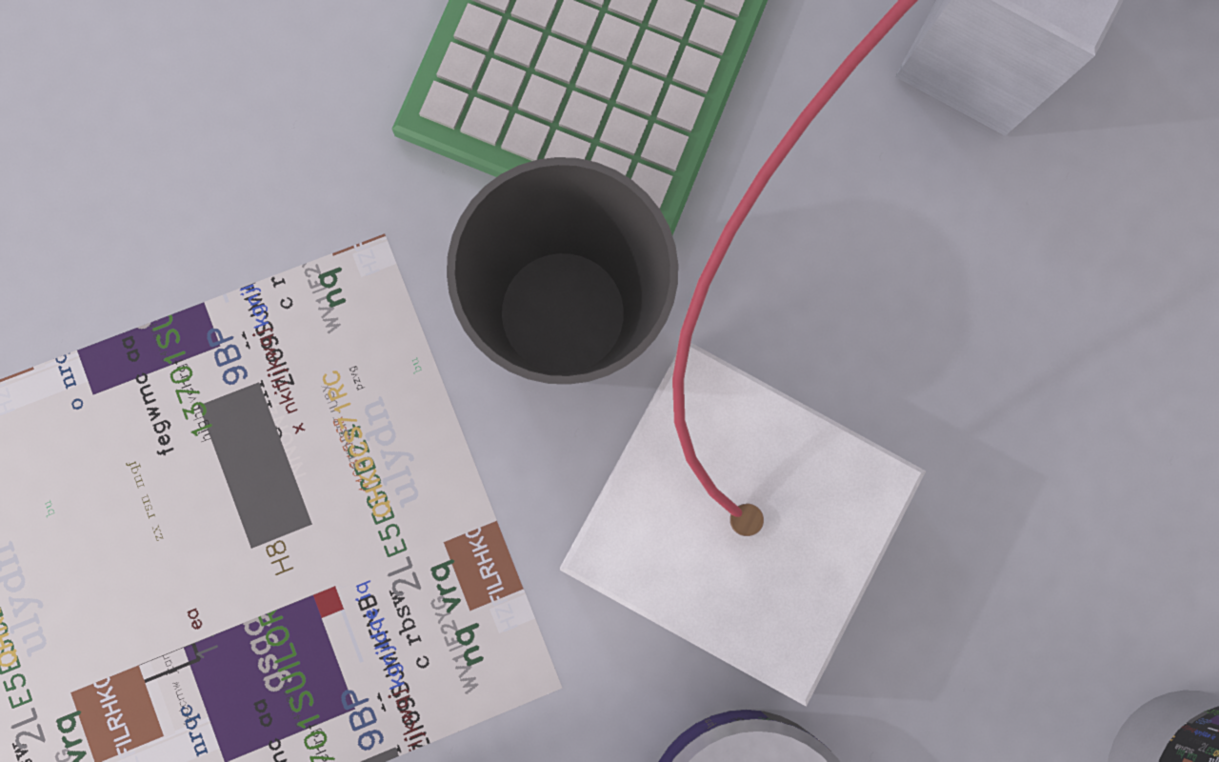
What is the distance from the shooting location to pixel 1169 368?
1.751 ft

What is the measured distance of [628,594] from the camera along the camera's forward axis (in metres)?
0.469

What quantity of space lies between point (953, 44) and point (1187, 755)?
0.293 metres

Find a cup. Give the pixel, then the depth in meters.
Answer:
[562, 270], 0.525 meters

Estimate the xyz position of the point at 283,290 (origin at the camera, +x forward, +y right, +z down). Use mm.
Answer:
(523, -141, -39)

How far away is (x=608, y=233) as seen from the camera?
489mm

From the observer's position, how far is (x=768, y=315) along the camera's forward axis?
530mm

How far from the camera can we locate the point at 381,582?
50.9 centimetres

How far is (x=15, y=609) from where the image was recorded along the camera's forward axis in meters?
0.502

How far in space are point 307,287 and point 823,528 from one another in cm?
24.2

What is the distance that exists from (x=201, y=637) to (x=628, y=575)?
18.3 centimetres

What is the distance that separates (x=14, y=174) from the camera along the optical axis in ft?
1.721

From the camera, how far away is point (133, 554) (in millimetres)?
506

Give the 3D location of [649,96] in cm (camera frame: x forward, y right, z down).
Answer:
(52.2, 1.8, -12.3)

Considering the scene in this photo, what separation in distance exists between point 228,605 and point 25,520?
9.3 cm
